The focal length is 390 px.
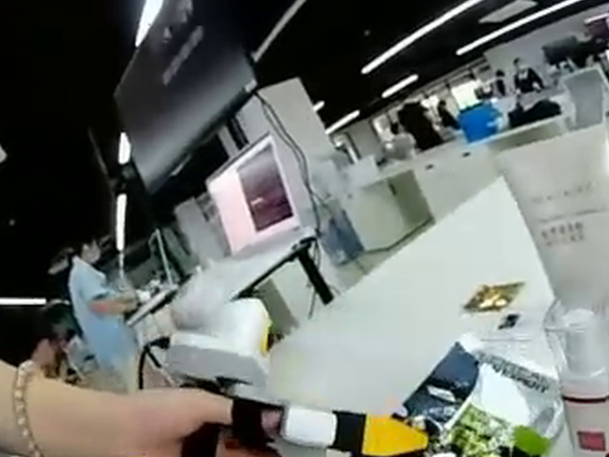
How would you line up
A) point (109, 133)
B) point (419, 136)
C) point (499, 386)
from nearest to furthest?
point (499, 386)
point (109, 133)
point (419, 136)

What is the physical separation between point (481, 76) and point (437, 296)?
558.3cm

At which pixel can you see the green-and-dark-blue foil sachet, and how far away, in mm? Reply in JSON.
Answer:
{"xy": [468, 441], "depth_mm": 220}

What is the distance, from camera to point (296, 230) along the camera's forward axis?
0.84m

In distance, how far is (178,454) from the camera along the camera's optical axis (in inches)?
8.88

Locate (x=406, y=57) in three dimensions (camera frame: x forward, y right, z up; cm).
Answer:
(515.8, 135.1, 253.5)

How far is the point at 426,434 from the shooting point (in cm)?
23.4

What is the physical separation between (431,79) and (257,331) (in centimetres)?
571.9

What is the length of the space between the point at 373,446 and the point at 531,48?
590.1 cm

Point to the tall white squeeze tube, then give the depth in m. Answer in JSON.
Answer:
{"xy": [569, 226], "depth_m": 0.156}

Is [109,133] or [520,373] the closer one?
[520,373]

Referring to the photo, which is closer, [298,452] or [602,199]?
[602,199]

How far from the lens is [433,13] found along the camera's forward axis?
14.178ft

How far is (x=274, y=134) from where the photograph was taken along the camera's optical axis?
2.750 ft

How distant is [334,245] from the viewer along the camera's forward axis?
4.17 metres

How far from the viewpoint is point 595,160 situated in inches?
5.44

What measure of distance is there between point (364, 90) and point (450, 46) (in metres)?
1.47

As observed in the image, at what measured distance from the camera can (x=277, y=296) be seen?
2.19 meters

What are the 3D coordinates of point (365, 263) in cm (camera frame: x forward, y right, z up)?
(382.0, 60.8, -34.5)
